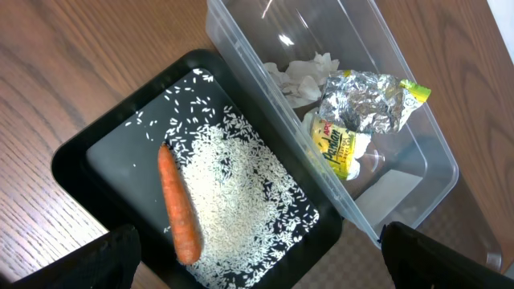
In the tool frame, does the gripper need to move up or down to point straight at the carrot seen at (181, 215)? The gripper should go down.
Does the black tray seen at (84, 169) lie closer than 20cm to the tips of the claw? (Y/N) N
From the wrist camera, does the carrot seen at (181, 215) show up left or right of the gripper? Should be left.
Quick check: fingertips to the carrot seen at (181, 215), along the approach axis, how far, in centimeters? The carrot seen at (181, 215) is 14.1cm ahead.
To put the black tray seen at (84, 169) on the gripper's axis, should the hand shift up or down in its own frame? Shift down.
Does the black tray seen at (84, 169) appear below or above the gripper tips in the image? In the image, the black tray seen at (84, 169) is above the gripper tips.
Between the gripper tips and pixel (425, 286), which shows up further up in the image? In the image, the gripper tips appear further up.
